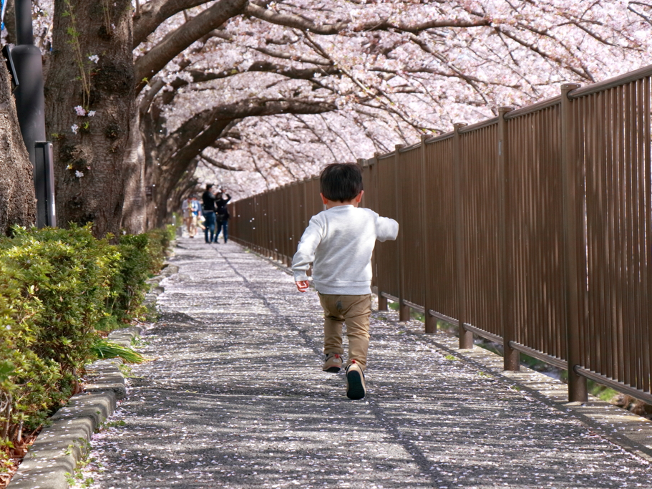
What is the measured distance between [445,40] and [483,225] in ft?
56.3

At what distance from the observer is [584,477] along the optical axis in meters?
7.45

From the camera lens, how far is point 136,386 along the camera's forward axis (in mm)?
11613

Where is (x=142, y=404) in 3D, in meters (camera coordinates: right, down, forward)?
(-1.14, 0.99, 10.60)

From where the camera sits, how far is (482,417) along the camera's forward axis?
979cm

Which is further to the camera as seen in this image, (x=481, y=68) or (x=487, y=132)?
(x=481, y=68)

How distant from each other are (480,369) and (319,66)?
71.9ft

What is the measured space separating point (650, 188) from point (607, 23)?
50.9 feet

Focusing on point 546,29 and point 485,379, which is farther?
point 546,29

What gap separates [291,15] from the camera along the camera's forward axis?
24.1 m

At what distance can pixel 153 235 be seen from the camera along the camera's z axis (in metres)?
34.2

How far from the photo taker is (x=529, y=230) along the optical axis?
11582 mm

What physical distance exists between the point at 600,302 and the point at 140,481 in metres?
3.07

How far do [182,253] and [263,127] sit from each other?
16.5 m

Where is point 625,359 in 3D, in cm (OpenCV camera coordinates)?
(156, 60, 885)

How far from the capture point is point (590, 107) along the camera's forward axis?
9.55m

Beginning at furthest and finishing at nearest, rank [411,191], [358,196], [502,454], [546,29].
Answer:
1. [546,29]
2. [411,191]
3. [358,196]
4. [502,454]

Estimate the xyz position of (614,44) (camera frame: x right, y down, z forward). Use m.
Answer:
(3.86, -2.68, 22.76)

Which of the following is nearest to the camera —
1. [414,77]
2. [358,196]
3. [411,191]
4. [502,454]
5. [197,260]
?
[502,454]

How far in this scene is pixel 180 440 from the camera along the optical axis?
8.86 m

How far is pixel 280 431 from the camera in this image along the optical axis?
9.20m

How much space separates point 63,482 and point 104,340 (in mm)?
7339

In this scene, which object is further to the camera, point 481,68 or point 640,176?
point 481,68
